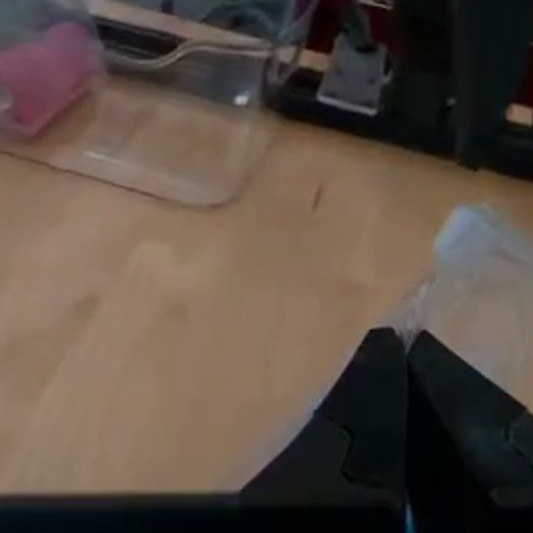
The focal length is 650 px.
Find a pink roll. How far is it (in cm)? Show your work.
Position in the image: (34, 72)
Endpoints: (20, 43), (53, 118)
Span in pixels = sqrt((53 - 20)**2 + (118 - 43)**2) = 82 px
Actual span ~ 5.1 cm
Distance from the camera = focal length * actual span / span in pixels = 650 * 5.1 / 82 = 40.4 cm
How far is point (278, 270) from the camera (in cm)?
35.6
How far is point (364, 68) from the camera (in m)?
0.589
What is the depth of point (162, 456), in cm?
24.6
